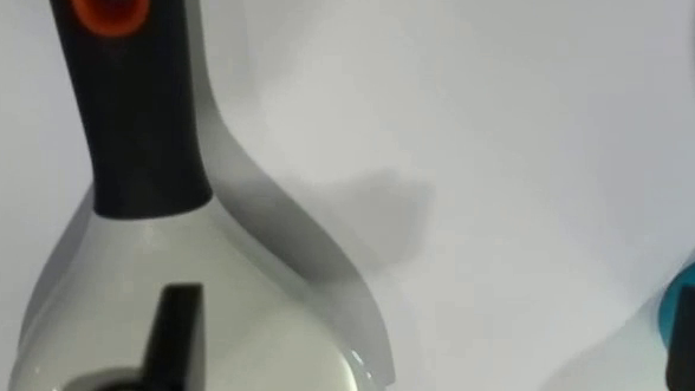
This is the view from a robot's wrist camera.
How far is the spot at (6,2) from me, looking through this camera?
25 centimetres from the camera.

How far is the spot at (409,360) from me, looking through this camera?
35 centimetres from the camera.

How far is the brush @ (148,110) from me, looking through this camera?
24 centimetres from the camera.

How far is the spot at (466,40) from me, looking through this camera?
28 centimetres from the camera.

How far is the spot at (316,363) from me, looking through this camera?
30 centimetres from the camera.

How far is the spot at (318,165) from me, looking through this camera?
30 centimetres from the camera.

